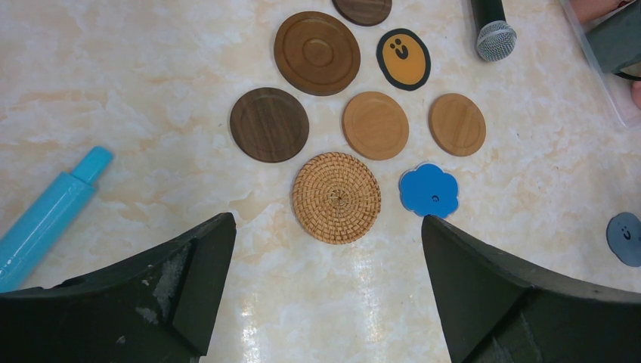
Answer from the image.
Can you tell me the distance from the gripper's fingers to the tan coaster seen at [337, 192]?
233 millimeters

Can you tell me the distance from the gripper's fingers to the blue flower-shaped coaster seen at [428, 185]?
304 millimeters

Can you tell me the distance from the gripper's fingers to the tan disc seen at [375, 119]?
290 millimeters

